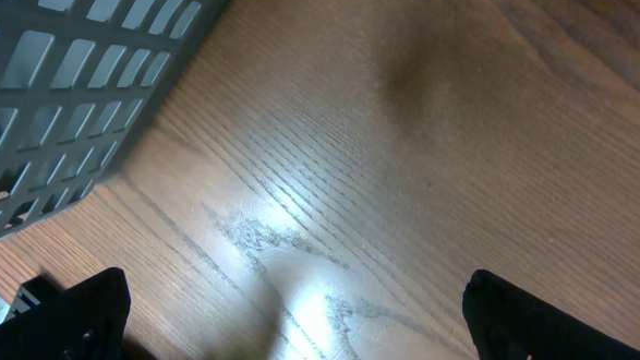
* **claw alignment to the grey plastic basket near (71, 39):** 91 millimeters left, 55 millimeters up
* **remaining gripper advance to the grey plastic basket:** 81 millimeters
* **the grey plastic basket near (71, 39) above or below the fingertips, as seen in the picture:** above
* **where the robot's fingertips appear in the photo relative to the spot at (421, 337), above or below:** above
